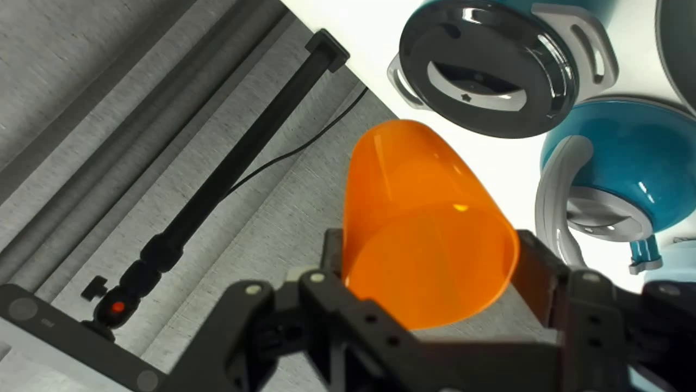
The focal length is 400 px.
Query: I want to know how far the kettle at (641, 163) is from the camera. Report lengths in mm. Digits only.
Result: 274
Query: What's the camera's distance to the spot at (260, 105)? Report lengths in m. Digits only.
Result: 0.753
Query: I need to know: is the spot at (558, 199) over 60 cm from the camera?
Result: no
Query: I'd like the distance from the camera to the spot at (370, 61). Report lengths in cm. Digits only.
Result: 43.7
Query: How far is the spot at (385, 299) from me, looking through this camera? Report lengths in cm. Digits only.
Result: 17.0
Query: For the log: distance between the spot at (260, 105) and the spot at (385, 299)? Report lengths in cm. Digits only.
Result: 64.8
